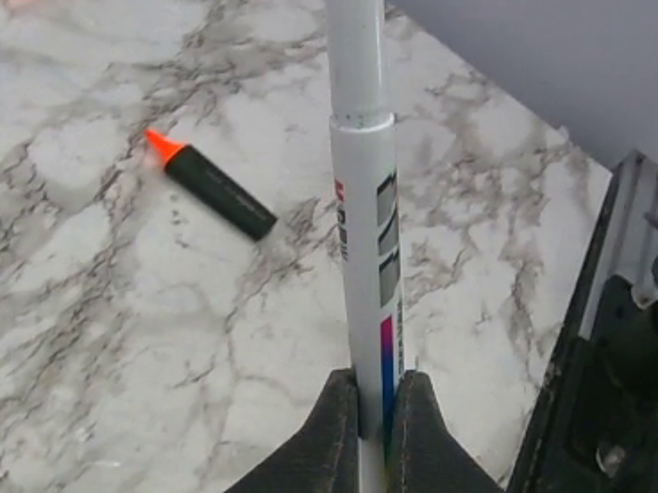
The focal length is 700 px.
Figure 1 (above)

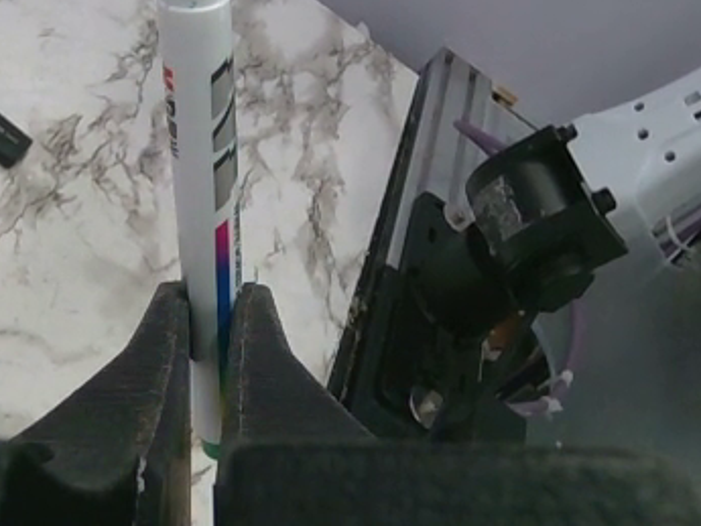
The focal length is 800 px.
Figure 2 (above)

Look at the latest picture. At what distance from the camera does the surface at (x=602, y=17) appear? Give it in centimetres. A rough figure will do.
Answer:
73 cm or so.
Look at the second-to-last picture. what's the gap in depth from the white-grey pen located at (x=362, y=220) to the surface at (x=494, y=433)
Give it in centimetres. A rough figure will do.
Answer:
Around 33 cm deeper.
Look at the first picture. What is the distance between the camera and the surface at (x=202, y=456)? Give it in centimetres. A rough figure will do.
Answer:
Around 36 cm.
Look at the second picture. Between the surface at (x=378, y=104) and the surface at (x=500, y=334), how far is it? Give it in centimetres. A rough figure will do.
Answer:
They're about 22 cm apart.
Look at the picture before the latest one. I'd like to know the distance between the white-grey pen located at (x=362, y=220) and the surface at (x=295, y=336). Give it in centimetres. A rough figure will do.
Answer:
About 32 cm, straight-line.
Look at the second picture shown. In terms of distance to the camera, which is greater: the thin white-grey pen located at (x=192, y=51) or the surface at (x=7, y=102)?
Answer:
The surface at (x=7, y=102) is the more distant one.
